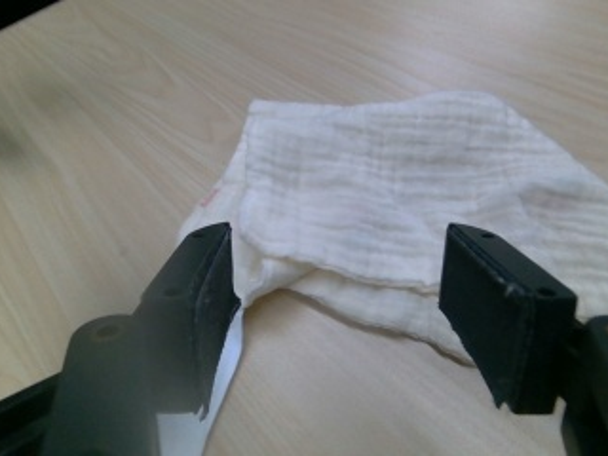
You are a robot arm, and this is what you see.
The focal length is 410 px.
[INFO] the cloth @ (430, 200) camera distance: 0.211 metres
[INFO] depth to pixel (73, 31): 0.430 metres
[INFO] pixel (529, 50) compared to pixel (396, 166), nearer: pixel (396, 166)
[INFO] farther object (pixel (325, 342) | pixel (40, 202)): pixel (40, 202)
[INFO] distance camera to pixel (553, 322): 0.068 metres
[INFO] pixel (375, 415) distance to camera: 0.160 metres
